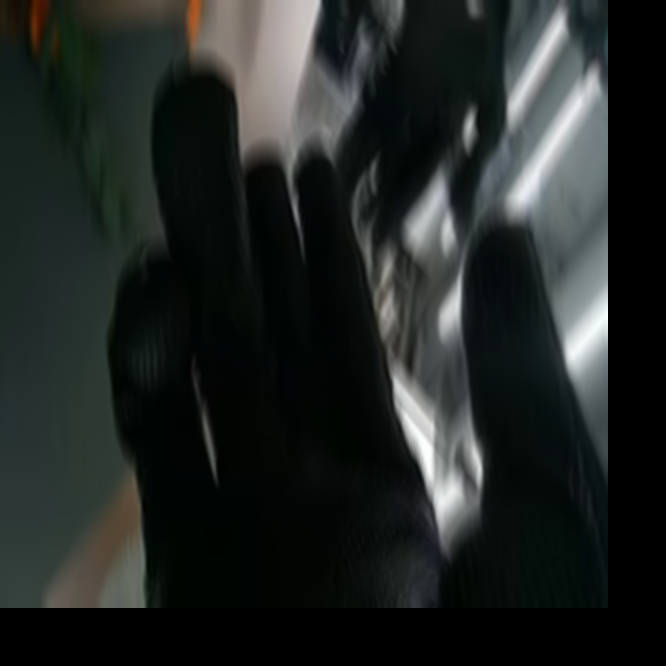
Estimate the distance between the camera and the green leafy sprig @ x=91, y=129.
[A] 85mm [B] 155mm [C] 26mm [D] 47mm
B
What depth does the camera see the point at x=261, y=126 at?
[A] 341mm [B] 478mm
A
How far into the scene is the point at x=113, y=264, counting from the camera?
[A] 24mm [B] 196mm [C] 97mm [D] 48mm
B
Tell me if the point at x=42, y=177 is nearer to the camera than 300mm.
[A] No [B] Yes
B
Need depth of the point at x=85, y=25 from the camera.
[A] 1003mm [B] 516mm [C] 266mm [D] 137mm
D
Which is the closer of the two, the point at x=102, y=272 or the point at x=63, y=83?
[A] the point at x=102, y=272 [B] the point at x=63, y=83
B
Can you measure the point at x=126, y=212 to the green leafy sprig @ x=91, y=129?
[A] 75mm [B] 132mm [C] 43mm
C
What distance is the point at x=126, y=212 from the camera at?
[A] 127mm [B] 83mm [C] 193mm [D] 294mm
C
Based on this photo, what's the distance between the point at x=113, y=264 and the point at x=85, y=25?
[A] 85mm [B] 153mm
A
